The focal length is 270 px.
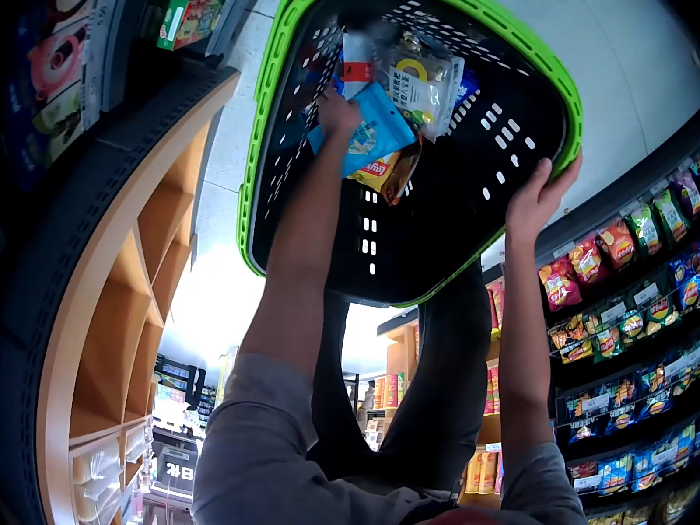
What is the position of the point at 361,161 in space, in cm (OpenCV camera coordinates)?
(2.7, -22.5, 57.3)

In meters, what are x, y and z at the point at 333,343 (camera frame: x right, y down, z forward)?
(-0.032, 0.160, 0.515)

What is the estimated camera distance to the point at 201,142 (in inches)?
23.21

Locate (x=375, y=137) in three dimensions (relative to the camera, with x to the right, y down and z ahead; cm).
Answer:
(5.4, -26.3, 52.2)

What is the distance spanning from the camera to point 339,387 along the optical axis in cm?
49.7

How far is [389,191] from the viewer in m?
0.606

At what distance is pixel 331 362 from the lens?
1.637 ft

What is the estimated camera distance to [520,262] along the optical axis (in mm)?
297

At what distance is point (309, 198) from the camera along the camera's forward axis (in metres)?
0.321

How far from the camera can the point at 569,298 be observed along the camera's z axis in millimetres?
766

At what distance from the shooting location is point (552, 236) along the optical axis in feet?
2.823

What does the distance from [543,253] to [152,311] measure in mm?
1397

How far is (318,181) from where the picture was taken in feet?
1.103
